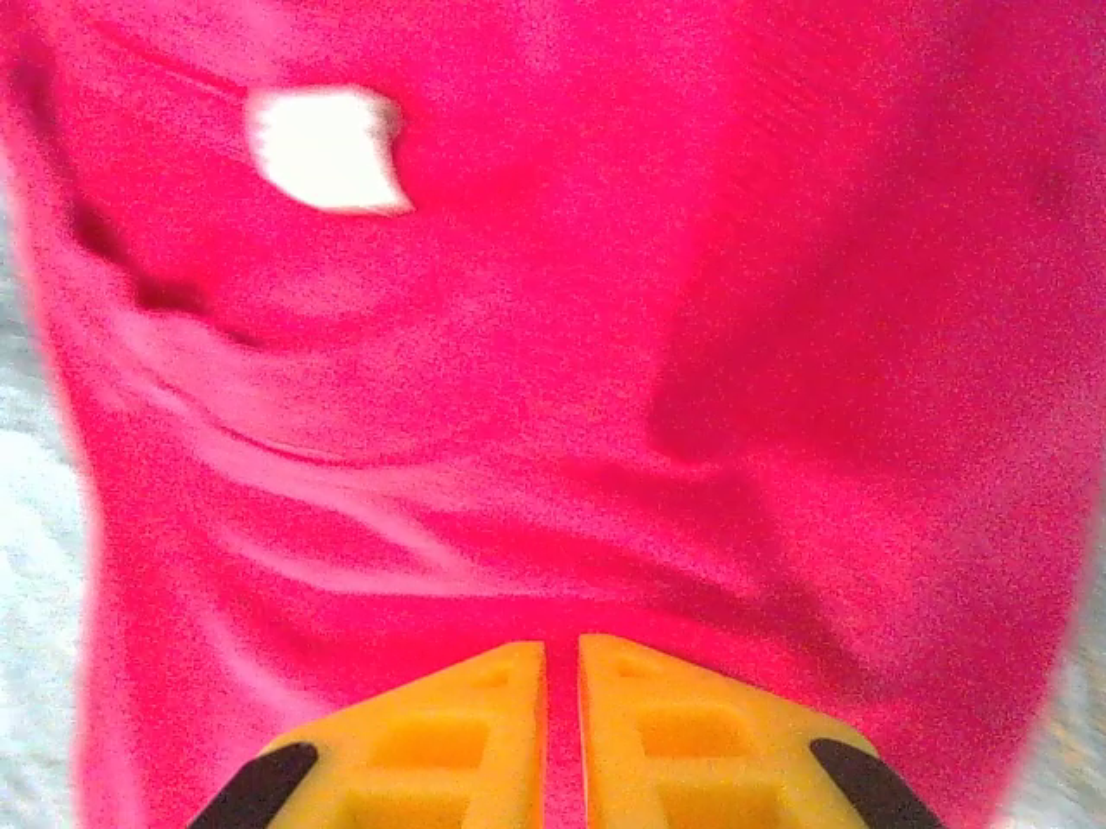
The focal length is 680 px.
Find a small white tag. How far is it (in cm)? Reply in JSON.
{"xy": [320, 139], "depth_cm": 10.7}
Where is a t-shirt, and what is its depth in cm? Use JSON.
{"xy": [712, 370], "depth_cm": 9.6}
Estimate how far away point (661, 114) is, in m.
0.095
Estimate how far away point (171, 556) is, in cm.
15.5
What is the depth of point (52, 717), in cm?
24.8
